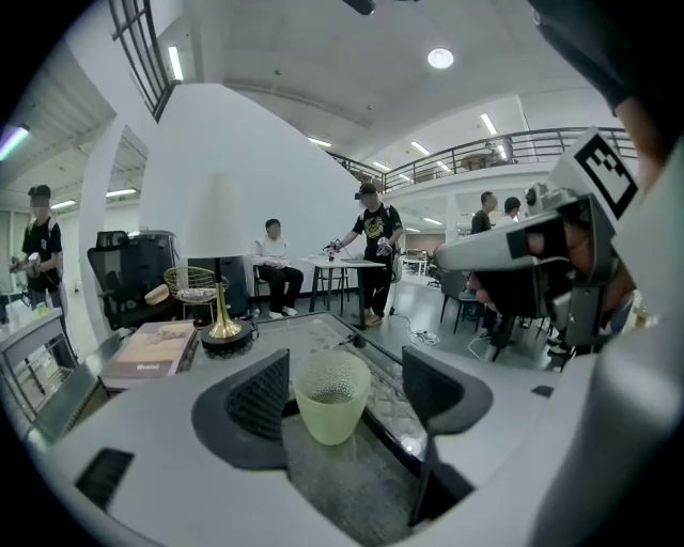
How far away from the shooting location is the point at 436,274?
16.353 ft

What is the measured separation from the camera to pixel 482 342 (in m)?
1.375

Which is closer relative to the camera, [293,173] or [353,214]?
[293,173]

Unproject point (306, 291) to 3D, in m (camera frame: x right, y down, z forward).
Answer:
(-0.674, 0.313, 2.761)

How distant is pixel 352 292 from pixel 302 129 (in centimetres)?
700.1

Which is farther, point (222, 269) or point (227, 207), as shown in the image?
point (222, 269)

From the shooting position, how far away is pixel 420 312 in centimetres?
230.9

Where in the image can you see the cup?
(332,395)

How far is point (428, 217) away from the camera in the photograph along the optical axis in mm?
5544

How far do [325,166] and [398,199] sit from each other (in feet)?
9.570

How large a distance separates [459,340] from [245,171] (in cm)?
348.8

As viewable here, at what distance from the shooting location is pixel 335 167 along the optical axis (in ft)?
8.712

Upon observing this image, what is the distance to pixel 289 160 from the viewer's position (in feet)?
7.149

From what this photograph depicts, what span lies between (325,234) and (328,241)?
0.493 ft

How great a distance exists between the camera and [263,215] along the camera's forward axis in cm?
215.9

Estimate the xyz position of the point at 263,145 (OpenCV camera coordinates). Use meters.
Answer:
(-1.228, -1.927, 1.911)

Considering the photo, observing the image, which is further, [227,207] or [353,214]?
[353,214]

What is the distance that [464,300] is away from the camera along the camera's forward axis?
1530 millimetres
